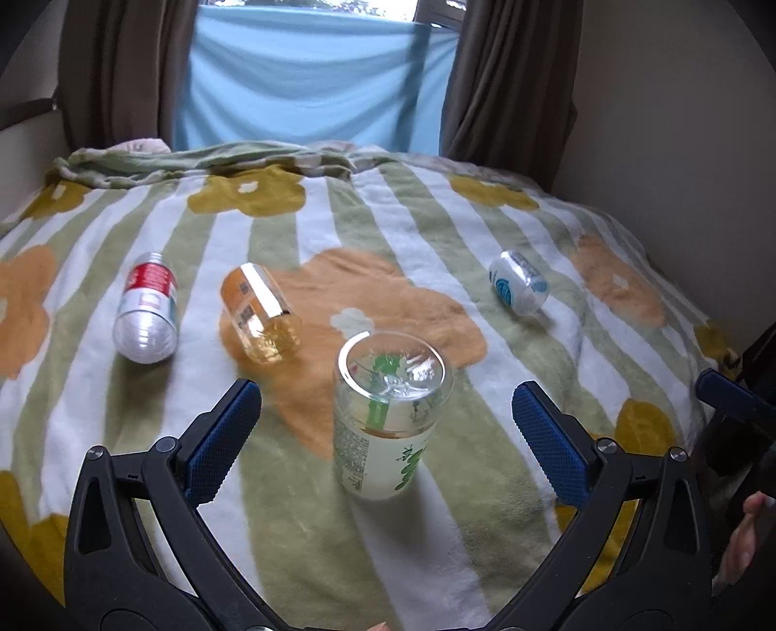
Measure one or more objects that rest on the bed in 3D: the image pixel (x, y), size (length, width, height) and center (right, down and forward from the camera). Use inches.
1. clear plastic cup: [392, 389]; [2.7, 2.3, 3.8]; [-0.2, 2.6, 6.8] in
2. orange plastic bottle: [266, 325]; [3.1, 2.0, 2.0]; [-4.7, 0.0, 10.0] in

